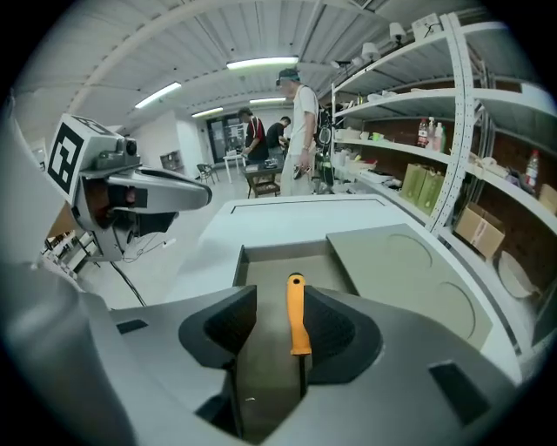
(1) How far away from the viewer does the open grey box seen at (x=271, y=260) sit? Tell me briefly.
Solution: Maybe 21.8 centimetres.
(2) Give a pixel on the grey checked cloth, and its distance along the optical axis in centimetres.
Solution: I can't find the grey checked cloth in this picture.
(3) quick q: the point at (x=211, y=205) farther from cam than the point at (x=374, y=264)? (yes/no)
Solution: Yes.
